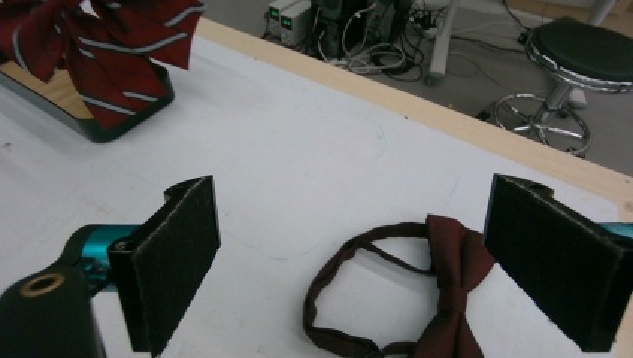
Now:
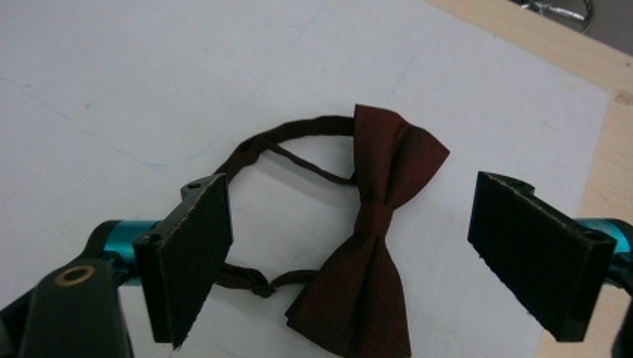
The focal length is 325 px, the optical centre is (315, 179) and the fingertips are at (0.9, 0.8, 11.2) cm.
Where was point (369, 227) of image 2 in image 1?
[452, 305]
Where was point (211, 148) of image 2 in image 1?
[318, 246]
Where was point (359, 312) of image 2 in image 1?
out of view
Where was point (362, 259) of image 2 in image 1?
[451, 330]
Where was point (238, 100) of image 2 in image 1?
[335, 211]
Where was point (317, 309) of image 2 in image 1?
out of view
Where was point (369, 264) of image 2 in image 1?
[457, 336]
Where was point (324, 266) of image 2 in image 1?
[420, 338]
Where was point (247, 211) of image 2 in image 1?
[350, 294]
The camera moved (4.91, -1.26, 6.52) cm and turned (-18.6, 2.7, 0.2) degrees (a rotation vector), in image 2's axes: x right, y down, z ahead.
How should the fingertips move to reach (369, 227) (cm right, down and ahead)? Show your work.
Same point in image 1: (452, 305)
Lens distortion: small
Corrected for the turn = (452, 305) rotated by (18.6, -2.7, -0.2) degrees = (426, 192)
Disparity in x = 426 - 369 = 57 px
Pixels from centre = 426 - 315 = 111 px
Depth = (focal length × move right - pixels from centre × move ahead) / disparity = (325 × 4.91 - 111 × 6.52) / 57 = (1595.75 - 723.72) / 57 = 872.03 / 57 = 15.3 cm
Right of the camera = (x - centre x) × depth / focal length = (369 - 315) × 15.3 / 325 = 2.5 cm
Down from the camera = (y - centre y) × depth / focal length = (227 - 179) × 15.3 / 325 = 2.3 cm
From the fingertips = (right, down, depth) - fingertips = (2.5, 2.3, 15.3) - (0.9, 0.8, 11.2) = (1.6, 1.5, 4.1) cm
Between the fingers? no
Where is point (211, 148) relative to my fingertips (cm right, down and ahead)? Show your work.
Same point in image 1: (318, 246)
Lens distortion: small
Corrected for the turn = (318, 246) rotated by (18.6, -2.7, -0.2) degrees = (303, 139)
Disparity in x = 303 - 211 = 92 px
Pixels from centre = 303 - 315 = -12 px
Depth = (focal length × move right - pixels from centre × move ahead) / disparity = (325 × 4.91 - (-12) × 6.52) / 92 = (1595.75 - (-78.24)) / 92 = 1673.99 / 92 = 18.2 cm
Right of the camera = (x - centre x) × depth / focal length = (211 - 315) × 18.2 / 325 = -5.8 cm
Down from the camera = (y - centre y) × depth / focal length = (148 - 179) × 18.2 / 325 = -1.7 cm
From the fingertips = (right, down, depth) - fingertips = (-5.8, -1.7, 18.2) - (0.9, 0.8, 11.2) = (-6.7, -2.5, 7.0) cm
Between the fingers? no
